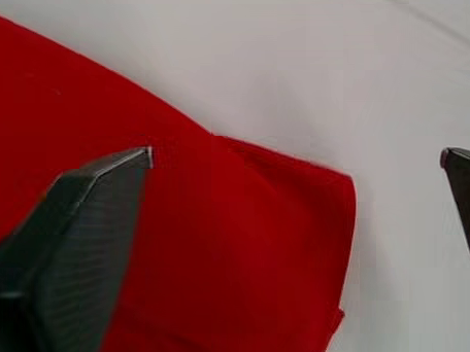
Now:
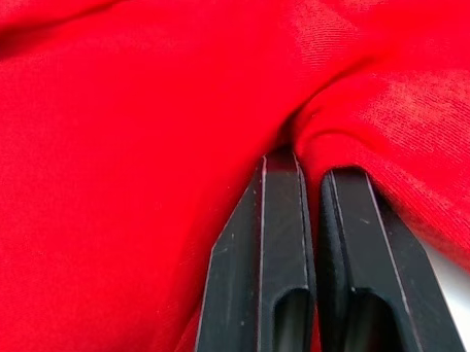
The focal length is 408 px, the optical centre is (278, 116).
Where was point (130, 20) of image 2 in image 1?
out of view
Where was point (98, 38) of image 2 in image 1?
out of view
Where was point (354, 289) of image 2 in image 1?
on the gripper
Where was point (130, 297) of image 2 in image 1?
out of view
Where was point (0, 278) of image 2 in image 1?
out of view
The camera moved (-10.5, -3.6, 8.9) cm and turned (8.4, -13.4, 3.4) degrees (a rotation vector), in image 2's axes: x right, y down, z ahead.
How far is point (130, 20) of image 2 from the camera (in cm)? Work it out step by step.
Match in image 1: out of view, so can't triangulate
Estimated depth ≈ 12.7 cm
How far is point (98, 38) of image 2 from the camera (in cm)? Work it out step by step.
Match in image 1: out of view, so can't triangulate
Estimated depth ≈ 12.2 cm
